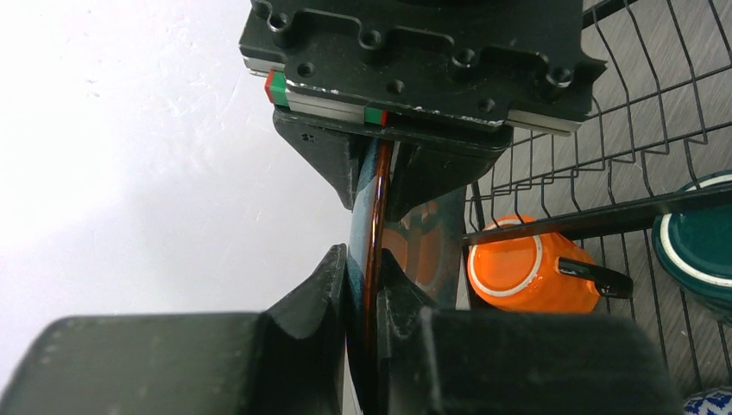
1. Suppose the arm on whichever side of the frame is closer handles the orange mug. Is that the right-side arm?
yes
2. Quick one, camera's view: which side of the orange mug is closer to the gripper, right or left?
left
